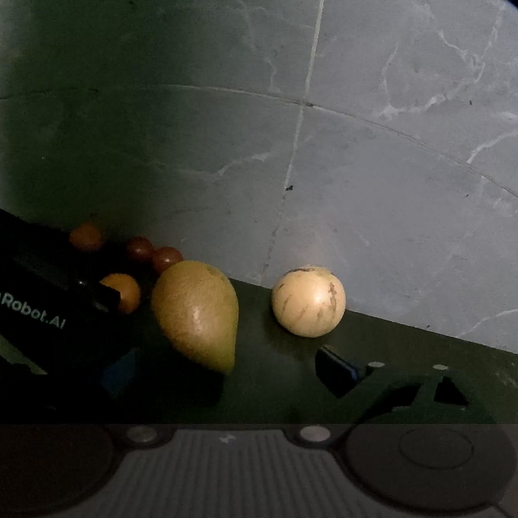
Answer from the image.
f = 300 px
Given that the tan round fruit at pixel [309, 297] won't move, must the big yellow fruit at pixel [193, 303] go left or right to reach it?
right

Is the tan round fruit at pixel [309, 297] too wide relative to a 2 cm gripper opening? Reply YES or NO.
YES

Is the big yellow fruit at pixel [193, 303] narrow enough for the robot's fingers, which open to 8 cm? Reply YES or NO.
YES

